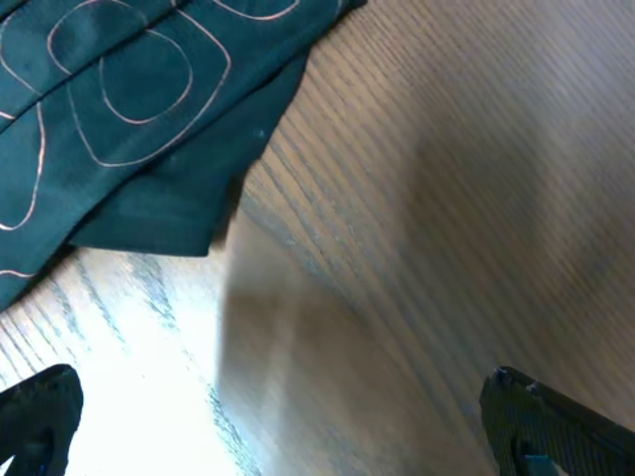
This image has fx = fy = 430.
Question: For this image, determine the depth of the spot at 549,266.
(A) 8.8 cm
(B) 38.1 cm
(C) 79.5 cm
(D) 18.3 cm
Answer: D

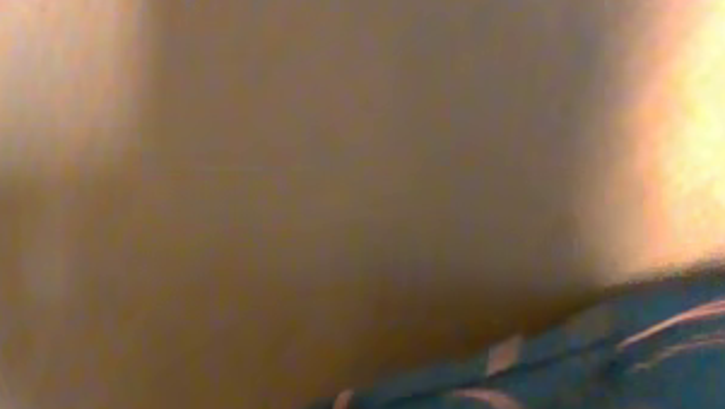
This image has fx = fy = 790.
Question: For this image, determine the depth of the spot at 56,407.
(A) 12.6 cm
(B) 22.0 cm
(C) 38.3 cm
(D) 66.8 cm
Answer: A

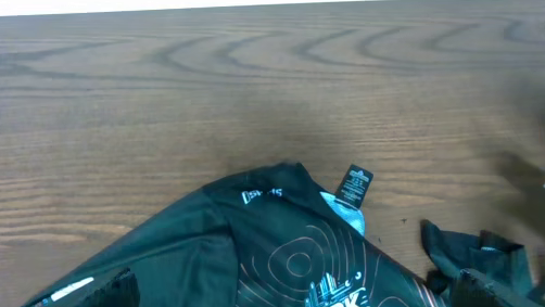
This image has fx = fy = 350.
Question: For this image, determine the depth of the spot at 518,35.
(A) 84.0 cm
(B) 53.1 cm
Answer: B

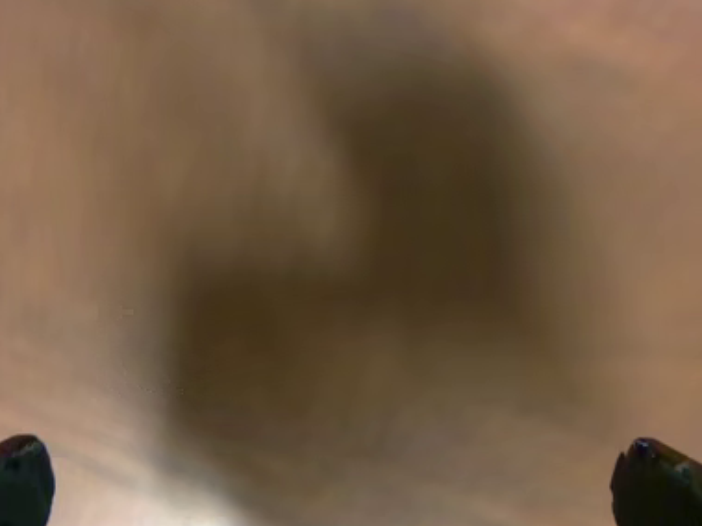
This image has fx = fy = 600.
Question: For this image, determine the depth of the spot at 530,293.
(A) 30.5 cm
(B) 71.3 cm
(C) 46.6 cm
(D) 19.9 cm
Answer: D

